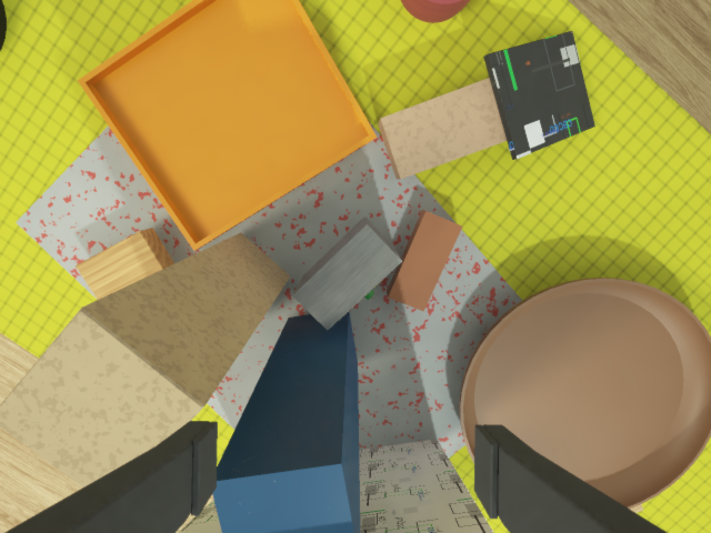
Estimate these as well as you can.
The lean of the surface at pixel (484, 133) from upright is 90 deg.
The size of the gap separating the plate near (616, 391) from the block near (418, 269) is 5 cm.
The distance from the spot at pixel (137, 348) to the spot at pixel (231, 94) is 25 cm.
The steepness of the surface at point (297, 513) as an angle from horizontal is 0 deg.
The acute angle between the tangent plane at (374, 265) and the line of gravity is 90 deg.
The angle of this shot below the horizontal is 79 deg.
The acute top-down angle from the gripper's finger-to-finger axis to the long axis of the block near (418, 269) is 69 deg.
